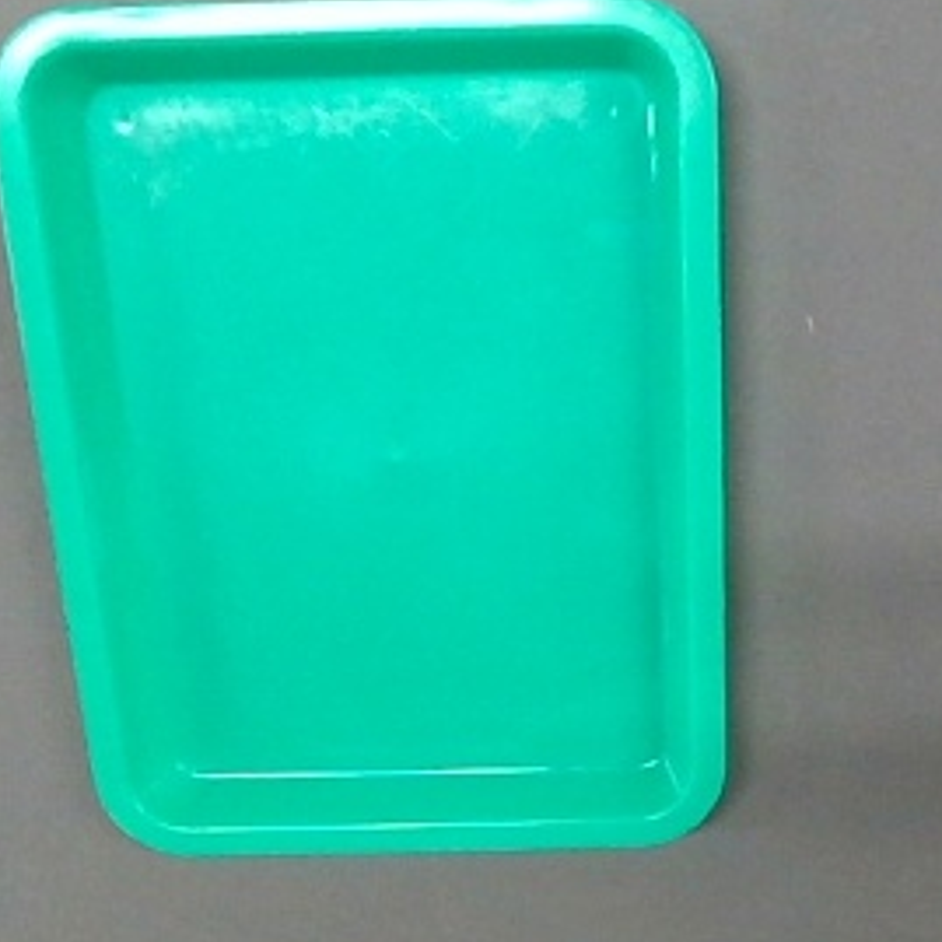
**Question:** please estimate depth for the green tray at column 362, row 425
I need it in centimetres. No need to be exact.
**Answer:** Approximately 55 cm.

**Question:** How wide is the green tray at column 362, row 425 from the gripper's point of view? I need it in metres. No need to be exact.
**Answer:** Approximately 0.27 m.

